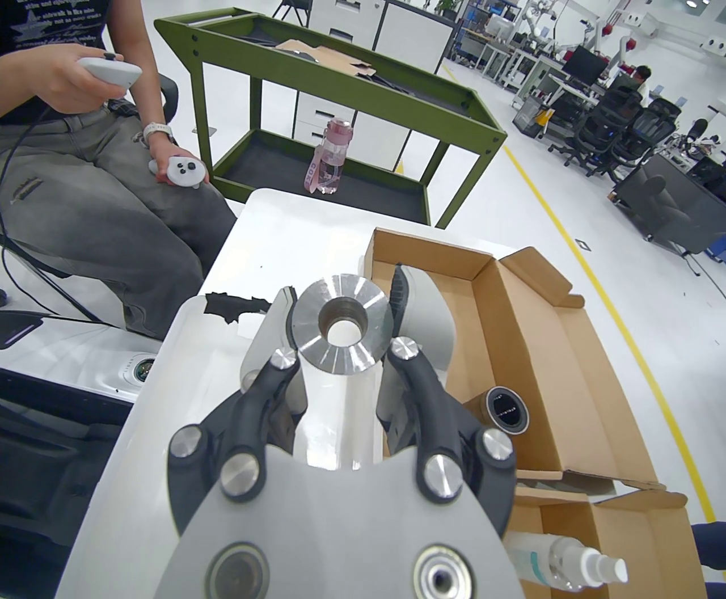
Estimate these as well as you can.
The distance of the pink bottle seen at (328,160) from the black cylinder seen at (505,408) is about 0.78 metres.
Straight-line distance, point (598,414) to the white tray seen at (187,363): 0.60 metres.
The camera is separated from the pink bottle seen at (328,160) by 0.81 metres.
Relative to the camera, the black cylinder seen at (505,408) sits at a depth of 0.30 metres.
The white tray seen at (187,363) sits 0.31 metres from the camera.
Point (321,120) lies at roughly 1.73 metres from the camera.
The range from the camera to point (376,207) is 0.89 metres.
